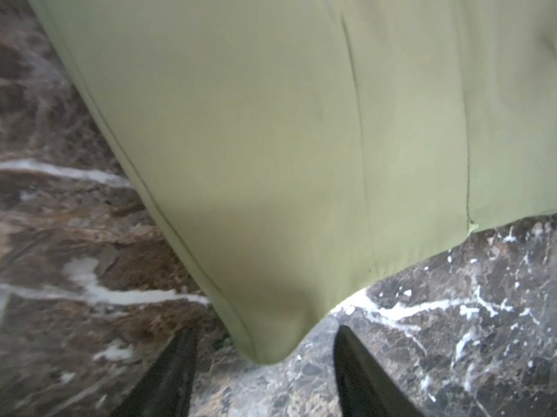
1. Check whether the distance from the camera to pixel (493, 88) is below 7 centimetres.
no
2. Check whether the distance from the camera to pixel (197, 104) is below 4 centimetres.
no
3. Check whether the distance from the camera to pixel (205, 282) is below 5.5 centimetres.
no
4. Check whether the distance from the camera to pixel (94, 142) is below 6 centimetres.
no
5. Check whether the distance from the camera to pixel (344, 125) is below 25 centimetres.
yes
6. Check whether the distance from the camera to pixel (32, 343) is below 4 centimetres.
no
